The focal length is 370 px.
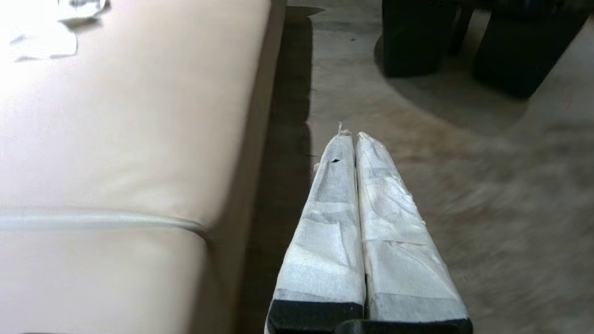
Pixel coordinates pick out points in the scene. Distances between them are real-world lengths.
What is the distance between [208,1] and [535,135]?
1094mm

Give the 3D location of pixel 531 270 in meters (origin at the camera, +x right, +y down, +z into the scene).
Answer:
(0.550, 0.244, 0.833)

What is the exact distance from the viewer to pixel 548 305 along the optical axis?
0.775m

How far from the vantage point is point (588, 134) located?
3.906 feet

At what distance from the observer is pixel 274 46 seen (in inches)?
40.98

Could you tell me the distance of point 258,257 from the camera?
0.874m

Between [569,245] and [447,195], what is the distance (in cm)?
31.2

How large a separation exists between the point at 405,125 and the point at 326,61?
492mm

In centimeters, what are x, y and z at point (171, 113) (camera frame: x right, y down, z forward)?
(-18.6, -8.0, 56.0)

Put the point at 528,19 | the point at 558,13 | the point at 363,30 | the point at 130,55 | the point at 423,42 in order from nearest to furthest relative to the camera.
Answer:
the point at 130,55 < the point at 558,13 < the point at 528,19 < the point at 423,42 < the point at 363,30

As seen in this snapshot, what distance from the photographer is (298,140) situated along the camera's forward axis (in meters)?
1.178

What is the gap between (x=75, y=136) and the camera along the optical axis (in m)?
0.525

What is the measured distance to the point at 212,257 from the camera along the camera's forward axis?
1.511 feet

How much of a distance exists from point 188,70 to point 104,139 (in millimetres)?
196

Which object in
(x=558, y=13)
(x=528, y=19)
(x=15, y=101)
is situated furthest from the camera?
(x=528, y=19)

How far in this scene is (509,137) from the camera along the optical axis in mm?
1182

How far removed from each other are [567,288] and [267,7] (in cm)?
96.7

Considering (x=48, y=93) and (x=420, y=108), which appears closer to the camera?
(x=48, y=93)

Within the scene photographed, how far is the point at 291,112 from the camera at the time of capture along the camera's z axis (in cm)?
128.4

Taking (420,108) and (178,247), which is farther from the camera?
(420,108)

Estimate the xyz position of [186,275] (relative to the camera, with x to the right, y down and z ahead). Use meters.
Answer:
(-0.112, 0.110, 0.381)

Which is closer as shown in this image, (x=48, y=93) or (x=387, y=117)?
(x=48, y=93)

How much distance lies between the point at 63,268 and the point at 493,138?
3.945 feet
